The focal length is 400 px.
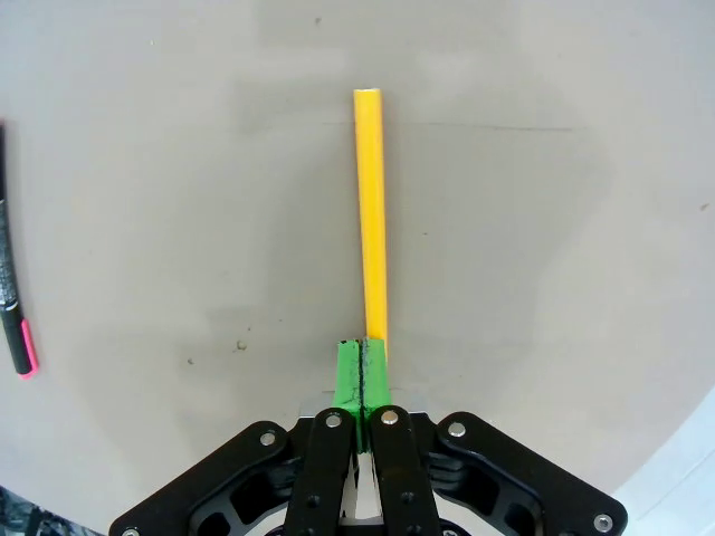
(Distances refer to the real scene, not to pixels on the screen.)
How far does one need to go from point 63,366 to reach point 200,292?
0.325ft

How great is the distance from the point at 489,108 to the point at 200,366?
0.149 m

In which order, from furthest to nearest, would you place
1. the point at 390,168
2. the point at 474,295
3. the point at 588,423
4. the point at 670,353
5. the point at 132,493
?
the point at 132,493
the point at 588,423
the point at 670,353
the point at 474,295
the point at 390,168

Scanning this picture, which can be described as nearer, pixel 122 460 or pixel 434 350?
pixel 434 350

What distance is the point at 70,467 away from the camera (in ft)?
0.682

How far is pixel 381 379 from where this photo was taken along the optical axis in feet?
0.415

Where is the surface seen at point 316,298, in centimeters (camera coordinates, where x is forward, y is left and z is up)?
(14.6, 1.5, -0.8)

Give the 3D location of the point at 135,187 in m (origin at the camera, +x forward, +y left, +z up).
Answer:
(0.122, 0.076, 0.031)

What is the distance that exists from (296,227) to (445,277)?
56 millimetres

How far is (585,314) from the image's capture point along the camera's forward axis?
15.6 centimetres

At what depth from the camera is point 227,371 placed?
0.163 m

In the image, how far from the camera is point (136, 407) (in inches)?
6.86

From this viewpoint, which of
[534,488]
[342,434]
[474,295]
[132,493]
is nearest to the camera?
[534,488]

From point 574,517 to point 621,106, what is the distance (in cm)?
12.9

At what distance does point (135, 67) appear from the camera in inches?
4.02

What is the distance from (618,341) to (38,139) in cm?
26.2

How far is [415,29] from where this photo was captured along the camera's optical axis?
4.04 inches

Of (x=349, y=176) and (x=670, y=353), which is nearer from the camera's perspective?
(x=349, y=176)

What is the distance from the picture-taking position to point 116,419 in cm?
18.0

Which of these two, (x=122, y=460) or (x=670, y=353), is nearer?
(x=670, y=353)

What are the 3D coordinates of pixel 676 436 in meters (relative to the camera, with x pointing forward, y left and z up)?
(0.221, -0.240, -0.120)

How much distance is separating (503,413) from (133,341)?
175 millimetres

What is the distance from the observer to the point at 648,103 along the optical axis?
4.39 inches
